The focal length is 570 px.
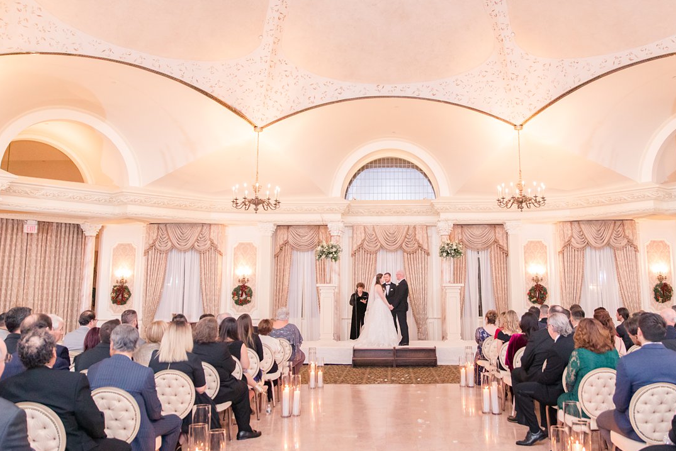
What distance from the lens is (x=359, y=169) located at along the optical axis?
1613cm

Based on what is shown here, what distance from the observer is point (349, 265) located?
51.1 ft

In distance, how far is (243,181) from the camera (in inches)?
586

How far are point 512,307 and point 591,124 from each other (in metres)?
5.17

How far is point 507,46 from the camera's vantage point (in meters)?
10.5

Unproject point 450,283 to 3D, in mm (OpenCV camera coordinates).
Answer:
(2815, 1446, 14019)

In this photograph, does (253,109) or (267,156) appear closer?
(253,109)

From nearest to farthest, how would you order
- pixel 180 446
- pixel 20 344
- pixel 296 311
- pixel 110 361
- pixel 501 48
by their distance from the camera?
pixel 20 344 < pixel 110 361 < pixel 180 446 < pixel 501 48 < pixel 296 311

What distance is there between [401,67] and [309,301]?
23.1 ft

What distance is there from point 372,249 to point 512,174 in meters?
4.18

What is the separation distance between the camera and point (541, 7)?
9455 millimetres

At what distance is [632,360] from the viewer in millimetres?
4257

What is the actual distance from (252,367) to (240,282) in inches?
326

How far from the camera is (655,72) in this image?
33.8 feet

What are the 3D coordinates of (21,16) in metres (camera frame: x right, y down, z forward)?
(-4.91, -3.27, 9.22)

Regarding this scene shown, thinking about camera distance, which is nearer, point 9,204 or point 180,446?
point 180,446

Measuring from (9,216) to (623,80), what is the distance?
1354 centimetres

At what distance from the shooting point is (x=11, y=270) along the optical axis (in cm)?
1383

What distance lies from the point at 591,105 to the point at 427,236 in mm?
5659

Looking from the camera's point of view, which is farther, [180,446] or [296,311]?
[296,311]

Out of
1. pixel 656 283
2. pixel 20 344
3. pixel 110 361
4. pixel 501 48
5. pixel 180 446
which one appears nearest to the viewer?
pixel 20 344

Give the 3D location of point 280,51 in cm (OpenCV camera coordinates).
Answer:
(-111, -341, 1117)

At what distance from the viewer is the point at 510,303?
1471 cm
